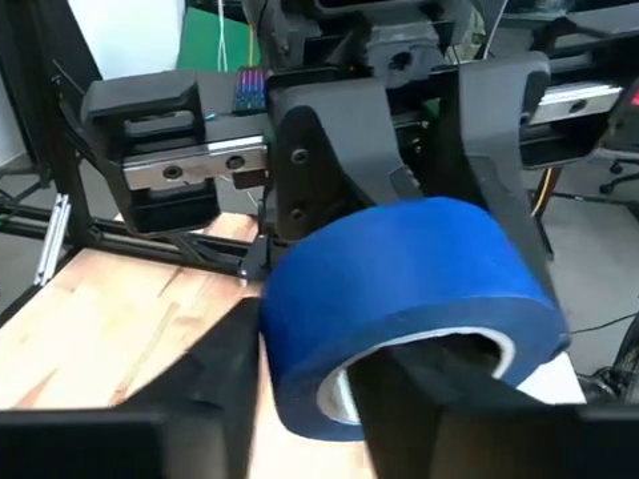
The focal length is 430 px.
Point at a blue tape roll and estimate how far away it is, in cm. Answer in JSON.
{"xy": [409, 273], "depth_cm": 7.5}
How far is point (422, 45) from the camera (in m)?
0.130
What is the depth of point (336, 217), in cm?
13.7
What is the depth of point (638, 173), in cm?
294.2
